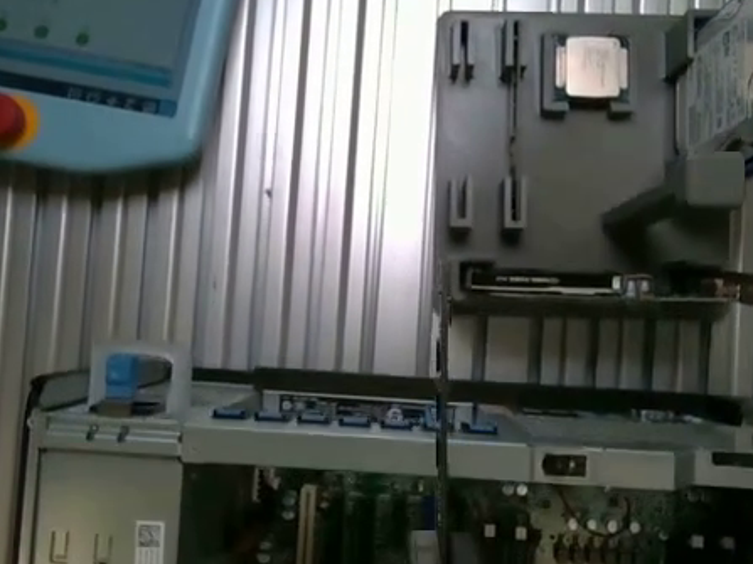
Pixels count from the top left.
the square silver processor chip at (590, 63), width
Answer in millimeters. Answer: 50 millimeters.
